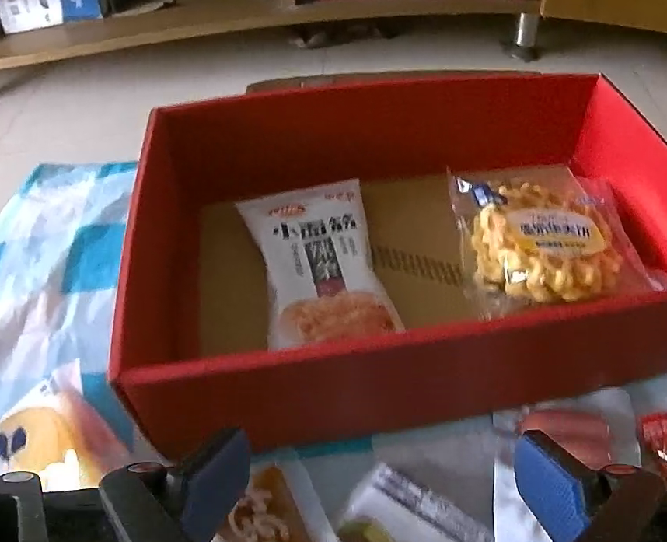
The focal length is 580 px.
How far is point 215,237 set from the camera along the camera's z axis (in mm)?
334

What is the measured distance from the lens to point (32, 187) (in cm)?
39.0

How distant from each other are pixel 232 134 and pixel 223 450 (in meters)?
0.238

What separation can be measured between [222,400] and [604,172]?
27.4cm

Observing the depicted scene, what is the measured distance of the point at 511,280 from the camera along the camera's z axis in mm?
274

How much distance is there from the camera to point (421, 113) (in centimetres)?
33.4

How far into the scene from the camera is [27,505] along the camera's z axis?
8.0cm

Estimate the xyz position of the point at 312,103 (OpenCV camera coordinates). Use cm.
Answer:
(-1.3, -9.6, 32.2)

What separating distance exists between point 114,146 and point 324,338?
73.0cm

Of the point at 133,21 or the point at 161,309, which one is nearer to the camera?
the point at 161,309

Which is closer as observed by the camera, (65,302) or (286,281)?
(286,281)

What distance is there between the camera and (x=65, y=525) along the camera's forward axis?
0.284ft

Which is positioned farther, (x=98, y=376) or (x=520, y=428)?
(x=98, y=376)

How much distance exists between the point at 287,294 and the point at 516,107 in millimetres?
189

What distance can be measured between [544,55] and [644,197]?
2.588ft

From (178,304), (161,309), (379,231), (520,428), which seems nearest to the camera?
(520,428)

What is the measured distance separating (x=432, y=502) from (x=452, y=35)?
0.987 m

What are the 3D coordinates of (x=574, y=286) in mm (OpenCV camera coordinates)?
(121, 7, 275)

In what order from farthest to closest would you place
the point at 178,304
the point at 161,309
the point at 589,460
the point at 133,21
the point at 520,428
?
the point at 133,21 > the point at 178,304 > the point at 161,309 > the point at 520,428 > the point at 589,460

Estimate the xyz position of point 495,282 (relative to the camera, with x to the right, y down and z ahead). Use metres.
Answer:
(0.081, 0.005, 0.284)

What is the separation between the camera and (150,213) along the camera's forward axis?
0.884 feet

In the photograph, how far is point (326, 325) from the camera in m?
0.258

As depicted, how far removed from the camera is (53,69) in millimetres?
1056
